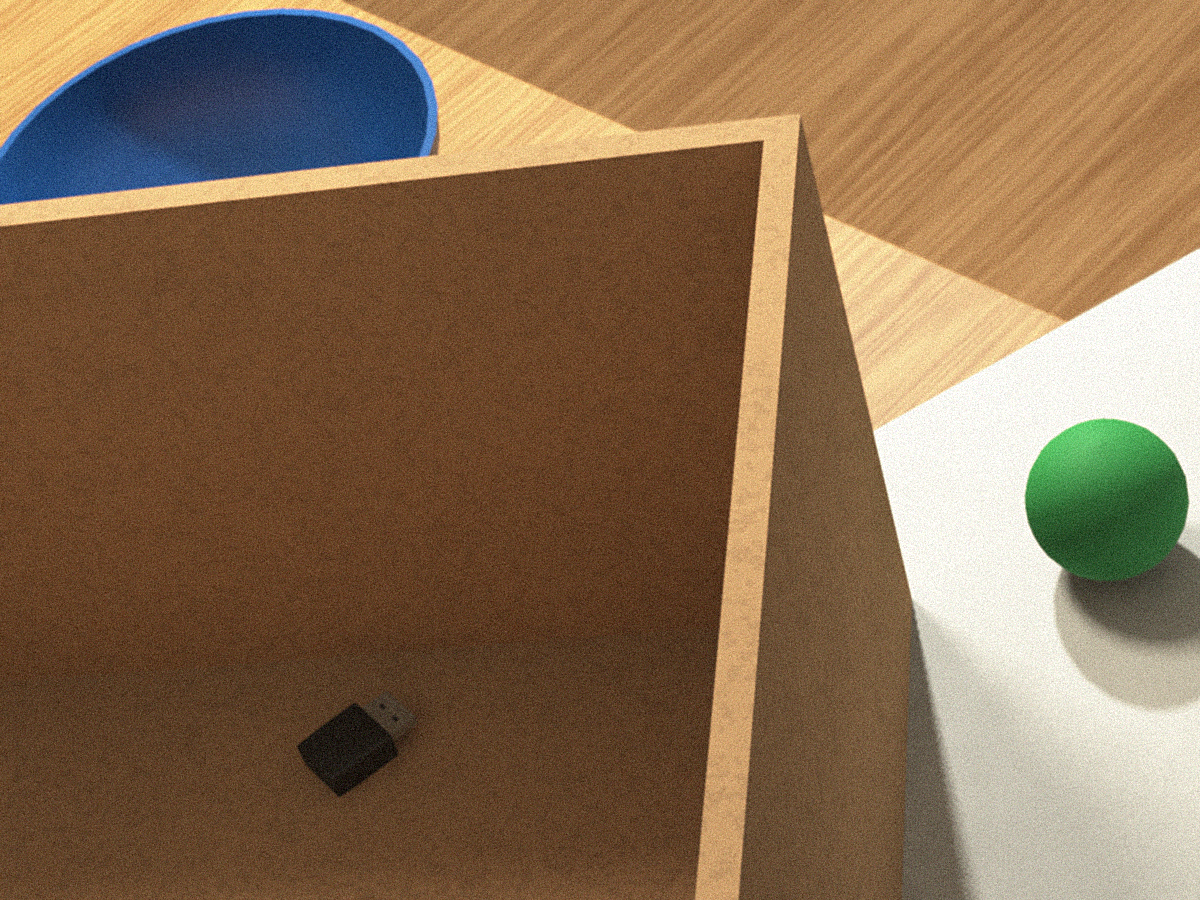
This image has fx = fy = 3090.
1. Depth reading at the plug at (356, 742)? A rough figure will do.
83 cm
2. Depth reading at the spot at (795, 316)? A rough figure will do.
68 cm
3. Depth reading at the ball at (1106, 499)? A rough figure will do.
79 cm
